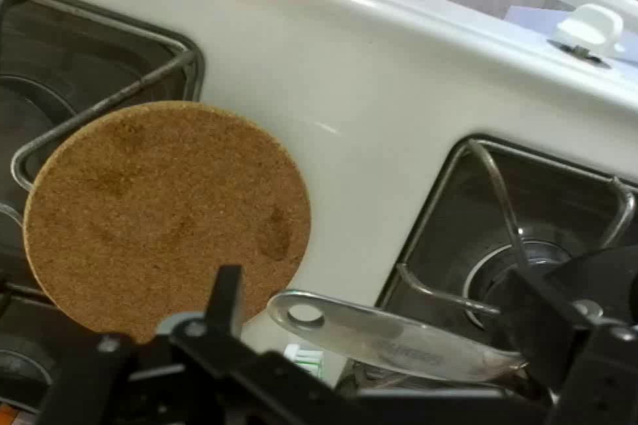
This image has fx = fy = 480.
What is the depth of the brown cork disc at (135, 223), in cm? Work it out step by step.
True size ≈ 17.9 cm
Endpoints: (24, 247), (305, 187)
Size in pixels = √((305 − 24)² + (247 − 187)²) = 287 px
Depth = focal length × true size / size in pixels = 480 × 17.9 / 287 = 29.9 cm
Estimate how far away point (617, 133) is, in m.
0.309
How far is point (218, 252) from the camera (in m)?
0.330
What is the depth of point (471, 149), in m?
0.317
